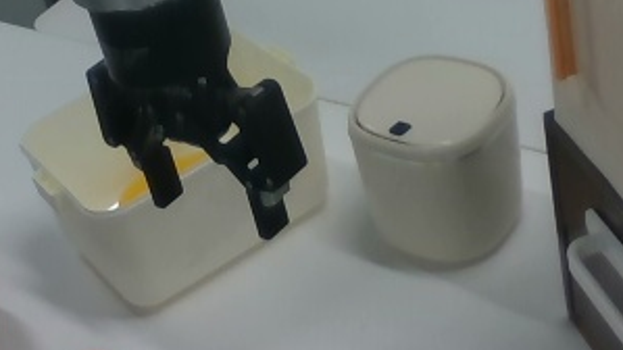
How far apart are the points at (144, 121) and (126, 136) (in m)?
0.046
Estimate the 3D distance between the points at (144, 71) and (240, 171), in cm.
8.4
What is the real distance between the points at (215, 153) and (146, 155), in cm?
8.3
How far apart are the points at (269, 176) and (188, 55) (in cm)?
8.4
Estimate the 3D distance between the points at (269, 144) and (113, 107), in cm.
13.0
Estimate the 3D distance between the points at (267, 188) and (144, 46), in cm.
11.4
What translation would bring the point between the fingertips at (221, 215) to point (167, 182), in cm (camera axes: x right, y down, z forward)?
-3.6, -1.9, 2.2
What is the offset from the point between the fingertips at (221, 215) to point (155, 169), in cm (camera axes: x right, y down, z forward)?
-4.3, -2.8, 1.2
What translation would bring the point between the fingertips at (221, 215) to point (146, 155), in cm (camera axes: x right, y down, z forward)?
-4.8, -3.8, 0.7
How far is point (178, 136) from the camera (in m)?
0.763
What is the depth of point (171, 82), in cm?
71.1
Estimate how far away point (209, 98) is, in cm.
72.3
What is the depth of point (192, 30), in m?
0.704
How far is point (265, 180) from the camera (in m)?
0.726
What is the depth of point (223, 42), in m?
0.725
